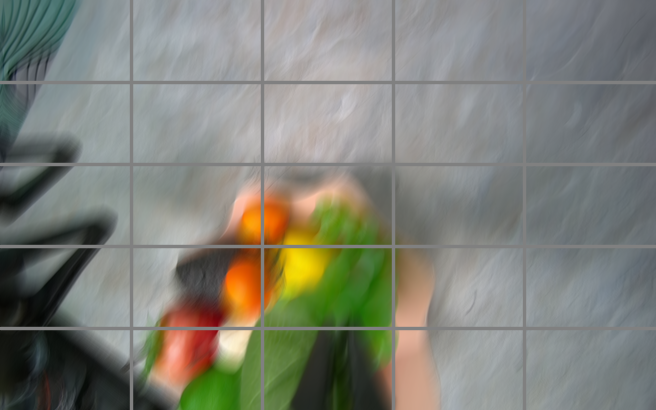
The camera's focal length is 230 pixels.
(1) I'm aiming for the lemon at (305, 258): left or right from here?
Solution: left
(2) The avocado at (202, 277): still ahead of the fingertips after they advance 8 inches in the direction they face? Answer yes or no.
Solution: no
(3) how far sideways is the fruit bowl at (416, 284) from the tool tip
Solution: 2.6 inches to the right
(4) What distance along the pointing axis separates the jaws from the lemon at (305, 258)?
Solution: 3.8 inches
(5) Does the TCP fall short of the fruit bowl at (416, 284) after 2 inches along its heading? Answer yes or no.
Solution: yes
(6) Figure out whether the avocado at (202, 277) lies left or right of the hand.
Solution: left
